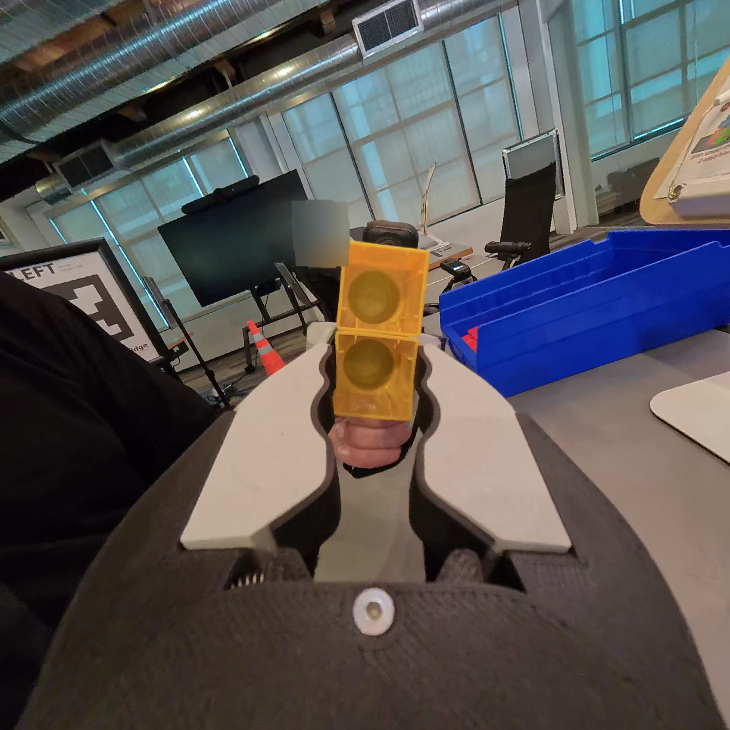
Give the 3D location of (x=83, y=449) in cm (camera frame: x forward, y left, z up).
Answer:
(29.1, 23.1, -7.0)

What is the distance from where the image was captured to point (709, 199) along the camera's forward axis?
22.0 cm

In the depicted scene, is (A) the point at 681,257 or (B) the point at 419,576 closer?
(B) the point at 419,576

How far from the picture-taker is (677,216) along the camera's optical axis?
260mm

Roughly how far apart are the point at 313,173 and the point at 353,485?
5.290 meters

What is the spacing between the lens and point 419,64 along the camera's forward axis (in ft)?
14.463

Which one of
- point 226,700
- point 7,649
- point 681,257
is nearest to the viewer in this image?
point 226,700

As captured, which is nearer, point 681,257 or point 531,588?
point 531,588

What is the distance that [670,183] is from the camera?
0.278m

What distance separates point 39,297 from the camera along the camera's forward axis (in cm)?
32.6

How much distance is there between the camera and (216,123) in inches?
159.90

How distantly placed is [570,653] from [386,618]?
2.5cm

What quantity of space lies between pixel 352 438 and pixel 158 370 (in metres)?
0.281

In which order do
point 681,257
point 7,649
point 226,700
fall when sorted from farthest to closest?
1. point 681,257
2. point 7,649
3. point 226,700

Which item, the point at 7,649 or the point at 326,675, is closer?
the point at 326,675

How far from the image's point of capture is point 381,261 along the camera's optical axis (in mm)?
125

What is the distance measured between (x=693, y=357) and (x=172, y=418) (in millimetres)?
561

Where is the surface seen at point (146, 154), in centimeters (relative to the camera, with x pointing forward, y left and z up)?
(413.9, 254.2, 244.3)

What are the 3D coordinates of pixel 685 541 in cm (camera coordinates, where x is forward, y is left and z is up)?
(20.2, -19.2, -10.6)

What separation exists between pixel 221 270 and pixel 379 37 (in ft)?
9.734

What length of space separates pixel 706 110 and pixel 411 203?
518.8 centimetres

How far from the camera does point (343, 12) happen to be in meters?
3.788

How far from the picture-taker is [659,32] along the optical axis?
4.063 metres
